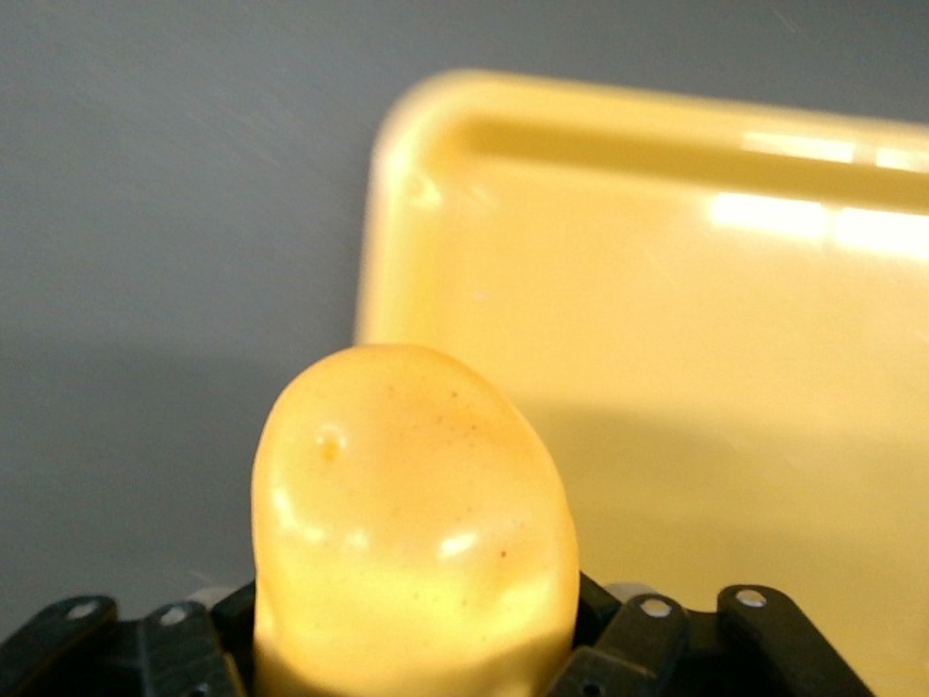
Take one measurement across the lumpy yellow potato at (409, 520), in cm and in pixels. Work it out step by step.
Real span ≈ 6.1 cm
Edges: (251, 520), (572, 520)
Span in the image = 572 − 251 = 321 px
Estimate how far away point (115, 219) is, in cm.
24.5
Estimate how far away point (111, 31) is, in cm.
23.5
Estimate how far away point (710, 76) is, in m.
0.23
